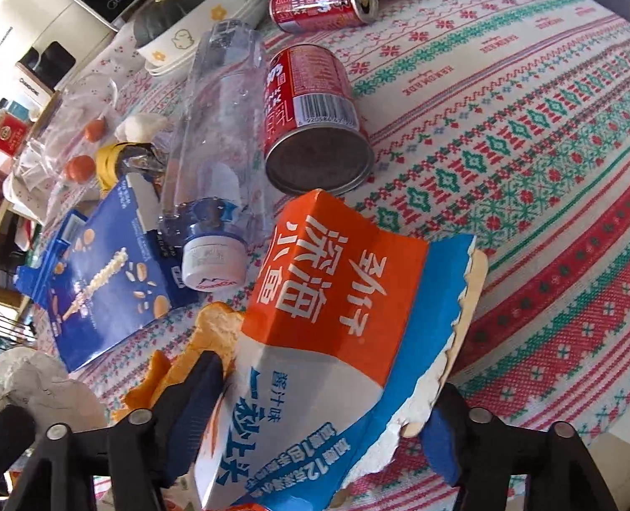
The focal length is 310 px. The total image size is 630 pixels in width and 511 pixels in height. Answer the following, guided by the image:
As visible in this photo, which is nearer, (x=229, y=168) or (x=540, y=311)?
(x=540, y=311)

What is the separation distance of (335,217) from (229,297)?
4.40 inches

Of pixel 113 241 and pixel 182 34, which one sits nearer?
pixel 113 241

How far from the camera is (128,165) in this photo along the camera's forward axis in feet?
0.64

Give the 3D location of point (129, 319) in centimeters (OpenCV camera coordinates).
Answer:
(-11.5, 3.8, 16.6)

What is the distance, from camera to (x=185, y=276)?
138 millimetres

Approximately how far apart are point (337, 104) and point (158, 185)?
12.7 cm

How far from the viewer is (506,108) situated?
13.8cm

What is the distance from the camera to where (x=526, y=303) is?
4.18 inches

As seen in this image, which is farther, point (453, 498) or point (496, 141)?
point (496, 141)

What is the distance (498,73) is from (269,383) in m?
0.21

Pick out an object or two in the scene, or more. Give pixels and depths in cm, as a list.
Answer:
- torn orange-and-blue snack box (331, 322): 7.9 cm

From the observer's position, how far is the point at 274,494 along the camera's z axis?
70 millimetres

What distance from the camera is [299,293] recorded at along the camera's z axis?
0.08 metres

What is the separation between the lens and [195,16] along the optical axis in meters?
0.23

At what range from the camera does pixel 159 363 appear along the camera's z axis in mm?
147

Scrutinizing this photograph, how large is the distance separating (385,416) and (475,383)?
2.19 inches

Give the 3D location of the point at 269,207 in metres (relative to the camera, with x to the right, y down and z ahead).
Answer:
(-0.026, -0.028, 0.179)
